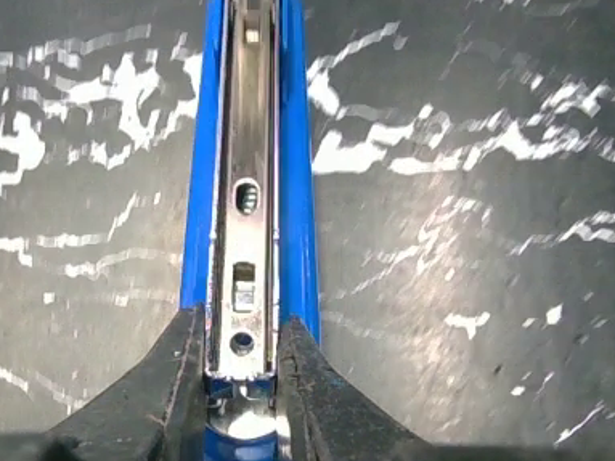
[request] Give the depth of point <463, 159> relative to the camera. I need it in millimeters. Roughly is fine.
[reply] 272
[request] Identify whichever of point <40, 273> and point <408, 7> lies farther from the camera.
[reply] point <408, 7>
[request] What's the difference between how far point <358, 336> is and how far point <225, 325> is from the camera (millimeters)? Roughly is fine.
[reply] 111
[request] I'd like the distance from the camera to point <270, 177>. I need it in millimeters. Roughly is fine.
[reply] 146
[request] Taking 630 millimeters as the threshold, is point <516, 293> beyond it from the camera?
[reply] No.
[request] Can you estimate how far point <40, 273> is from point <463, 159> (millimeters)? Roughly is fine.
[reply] 181
